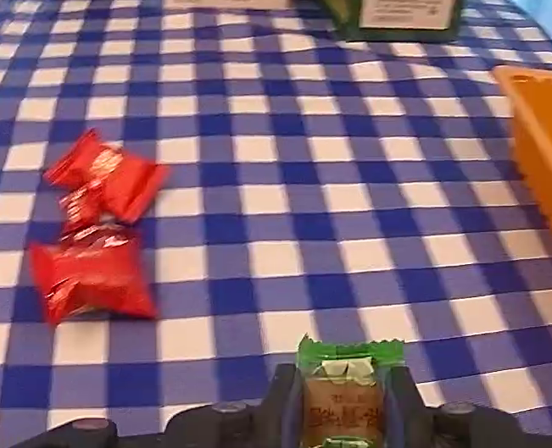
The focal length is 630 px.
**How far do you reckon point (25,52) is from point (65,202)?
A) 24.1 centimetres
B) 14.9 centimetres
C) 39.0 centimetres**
A

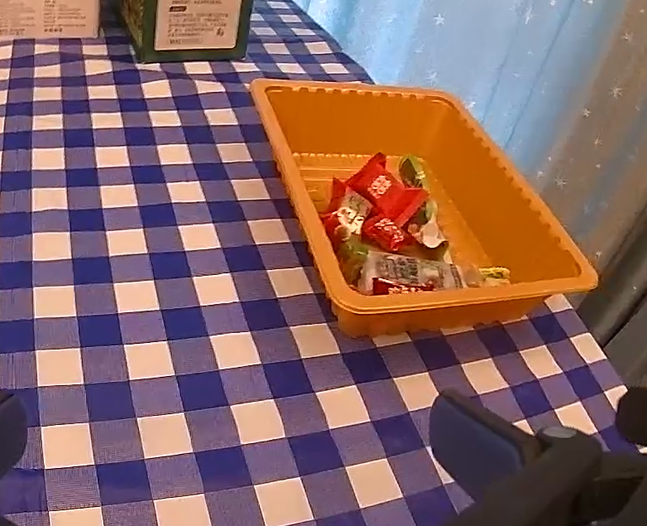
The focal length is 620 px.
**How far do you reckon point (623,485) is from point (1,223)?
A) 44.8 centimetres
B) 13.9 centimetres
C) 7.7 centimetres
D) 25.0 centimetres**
A

